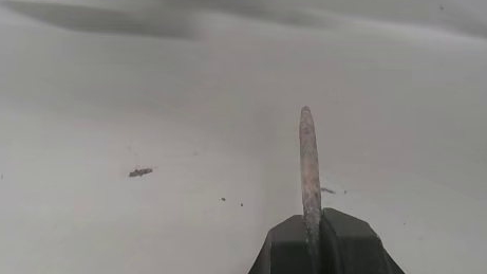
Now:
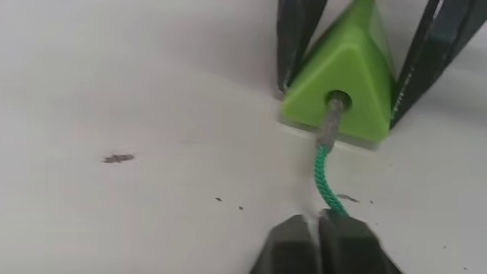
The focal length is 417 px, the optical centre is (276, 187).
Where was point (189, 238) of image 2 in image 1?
[183, 264]
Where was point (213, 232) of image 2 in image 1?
[203, 257]
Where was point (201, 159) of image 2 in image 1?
[187, 193]
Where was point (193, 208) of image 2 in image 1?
[185, 238]
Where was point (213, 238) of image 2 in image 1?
[203, 262]
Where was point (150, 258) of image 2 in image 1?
out of view
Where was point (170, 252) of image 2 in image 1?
out of view
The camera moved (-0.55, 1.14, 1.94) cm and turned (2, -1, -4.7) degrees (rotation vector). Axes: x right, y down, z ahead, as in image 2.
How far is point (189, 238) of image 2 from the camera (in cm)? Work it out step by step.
In image 1: (183, 264)
Lens distortion: small
Without the rotation = (183, 264) rotated by (-2, 1, 4.7) degrees = (183, 271)
Shift in y = 271 − 238 = 33 px
Pixels from centre = 271 − 187 = 84 px
Depth = (focal length × move down − pixels from centre × move ahead) / shift = (417 × 1.14 − 84 × 1.94) / 33 = (475.38 − 162.96) / 33 = 312.42 / 33 = 9.5 cm
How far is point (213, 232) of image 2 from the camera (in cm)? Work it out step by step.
In image 1: (203, 257)
Lens distortion: small
Without the rotation = (203, 257) rotated by (-2, 1, 4.7) degrees = (204, 266)
Shift in y = 266 − 232 = 34 px
Pixels from centre = 266 − 187 = 79 px
Depth = (focal length × move down − pixels from centre × move ahead) / shift = (417 × 1.14 − 79 × 1.94) / 34 = (475.38 − 153.26) / 34 = 322.12 / 34 = 9.5 cm
